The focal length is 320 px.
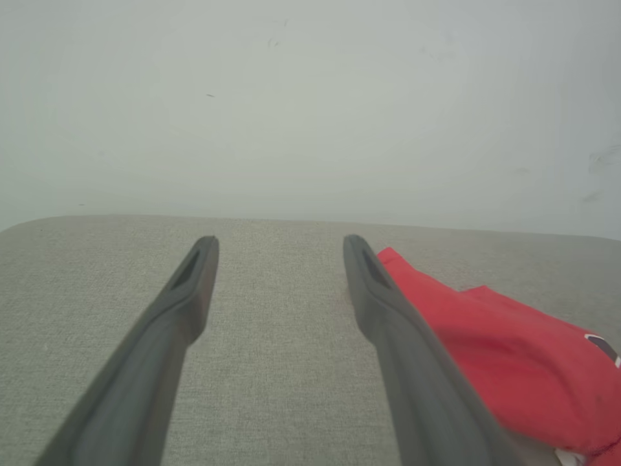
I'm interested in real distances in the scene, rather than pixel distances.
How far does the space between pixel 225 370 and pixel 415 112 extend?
55.9 cm

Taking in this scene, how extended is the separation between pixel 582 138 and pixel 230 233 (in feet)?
2.465

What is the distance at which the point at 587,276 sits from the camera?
449 mm

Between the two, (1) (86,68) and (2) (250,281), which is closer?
(2) (250,281)

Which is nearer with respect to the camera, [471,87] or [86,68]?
[86,68]

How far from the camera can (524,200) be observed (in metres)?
0.730

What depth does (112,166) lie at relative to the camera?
0.587m

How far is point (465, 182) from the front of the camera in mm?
690

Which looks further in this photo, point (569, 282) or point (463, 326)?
point (569, 282)

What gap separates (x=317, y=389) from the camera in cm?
25.0

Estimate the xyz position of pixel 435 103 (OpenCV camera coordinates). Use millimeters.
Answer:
(234, -247, 601)

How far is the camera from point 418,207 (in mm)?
707

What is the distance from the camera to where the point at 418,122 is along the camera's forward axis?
24.18 inches

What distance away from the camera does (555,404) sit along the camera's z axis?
21.0 centimetres

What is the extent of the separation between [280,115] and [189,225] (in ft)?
0.883

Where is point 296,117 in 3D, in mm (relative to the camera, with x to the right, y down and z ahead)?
(-28, -217, 583)

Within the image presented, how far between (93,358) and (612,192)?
1035mm

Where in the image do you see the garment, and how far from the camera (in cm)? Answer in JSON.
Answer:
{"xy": [513, 350], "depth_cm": 23.9}
